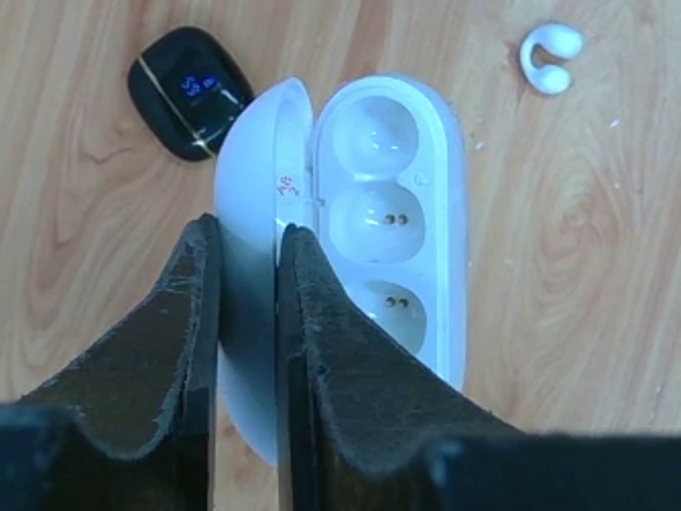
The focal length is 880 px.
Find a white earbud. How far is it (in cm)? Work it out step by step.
Pixel: (553, 37)
Opposite edges: (537, 91), (559, 23)
Apparent size = √((559 − 537)² + (91 − 23)²) = 71 px
Physical size ≈ 2.8 cm
Distance = focal length × physical size ÷ apparent size = 880 × 2.8 ÷ 71 = 34.7 cm
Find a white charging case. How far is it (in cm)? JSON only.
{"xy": [362, 180], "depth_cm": 15.1}
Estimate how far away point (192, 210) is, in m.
0.382
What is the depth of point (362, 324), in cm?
10.0
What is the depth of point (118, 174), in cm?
38.7
